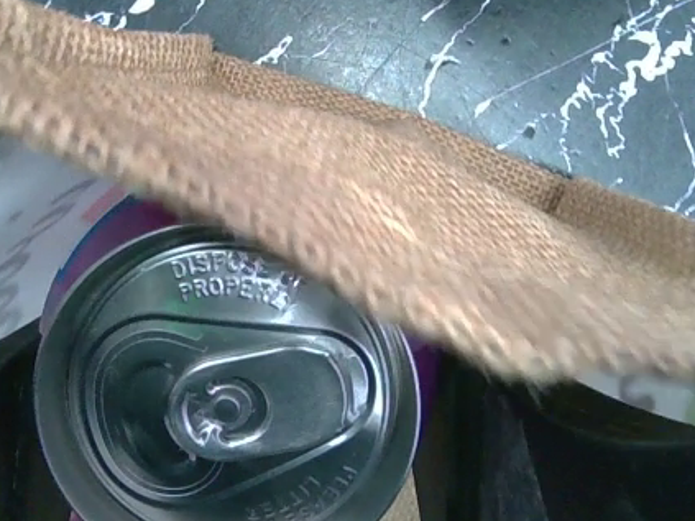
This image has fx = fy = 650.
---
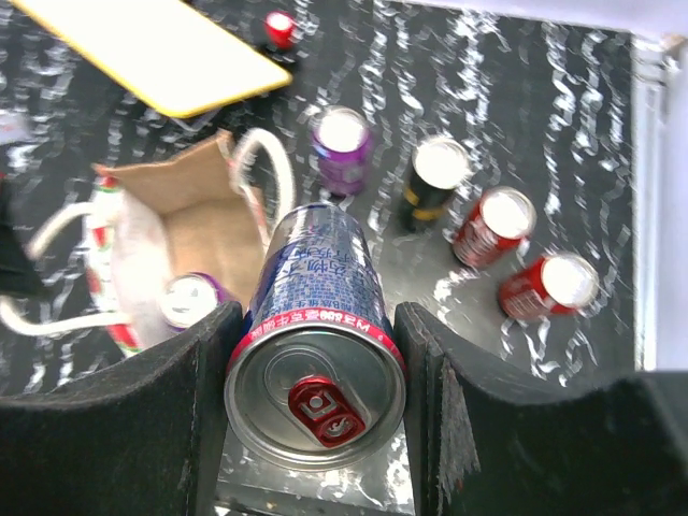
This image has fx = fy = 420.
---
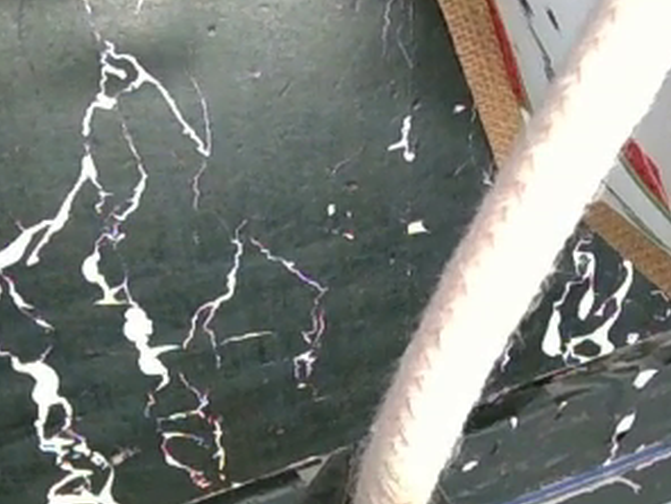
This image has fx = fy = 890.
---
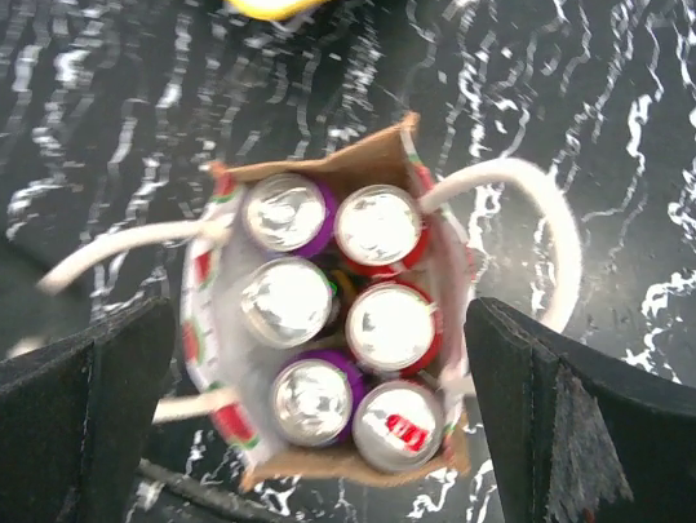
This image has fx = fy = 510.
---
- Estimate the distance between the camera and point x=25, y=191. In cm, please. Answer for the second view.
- The estimated depth of point x=25, y=191 from the camera is 55.9 centimeters.
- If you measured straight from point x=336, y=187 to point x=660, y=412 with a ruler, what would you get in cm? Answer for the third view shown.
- As the crow flies, point x=336, y=187 to point x=660, y=412 is 24.7 centimeters.
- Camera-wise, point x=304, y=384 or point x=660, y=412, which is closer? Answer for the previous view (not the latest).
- When point x=304, y=384 and point x=660, y=412 are compared by distance to the camera, the closer is point x=304, y=384.
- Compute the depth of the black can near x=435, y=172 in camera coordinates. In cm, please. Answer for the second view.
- The camera is separated from the black can near x=435, y=172 by 41.1 centimeters.
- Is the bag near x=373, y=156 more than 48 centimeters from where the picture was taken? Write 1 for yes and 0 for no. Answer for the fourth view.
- 0
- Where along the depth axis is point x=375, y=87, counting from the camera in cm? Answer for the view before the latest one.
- From where the picture was taken, point x=375, y=87 is about 26.5 centimeters away.
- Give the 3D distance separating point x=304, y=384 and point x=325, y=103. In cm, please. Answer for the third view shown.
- Point x=304, y=384 and point x=325, y=103 are 10.8 centimeters apart.
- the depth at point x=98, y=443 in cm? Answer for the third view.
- The distance from the camera to point x=98, y=443 is 29.9 centimeters.
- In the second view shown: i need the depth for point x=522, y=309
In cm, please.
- The z-distance from the camera to point x=522, y=309 is 46.8 centimeters.
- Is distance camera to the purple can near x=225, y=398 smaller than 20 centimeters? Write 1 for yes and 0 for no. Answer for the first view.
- 1
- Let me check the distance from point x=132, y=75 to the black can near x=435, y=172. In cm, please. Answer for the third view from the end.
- The estimated distance from the black can near x=435, y=172 to point x=132, y=75 is 33.6 centimeters.
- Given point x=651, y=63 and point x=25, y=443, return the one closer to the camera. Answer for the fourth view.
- Comparing point x=651, y=63 with point x=25, y=443, the nearer to the camera is point x=25, y=443.
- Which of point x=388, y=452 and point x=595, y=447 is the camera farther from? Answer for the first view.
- When point x=388, y=452 and point x=595, y=447 are compared by camera distance, the farther is point x=388, y=452.
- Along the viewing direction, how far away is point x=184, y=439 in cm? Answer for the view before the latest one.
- The distance from the camera to point x=184, y=439 is 31.3 centimeters.
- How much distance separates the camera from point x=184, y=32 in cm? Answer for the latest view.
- The distance from the camera to point x=184, y=32 is 50.2 centimeters.
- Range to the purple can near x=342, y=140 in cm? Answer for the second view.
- The distance from the camera to the purple can near x=342, y=140 is 45.4 centimeters.
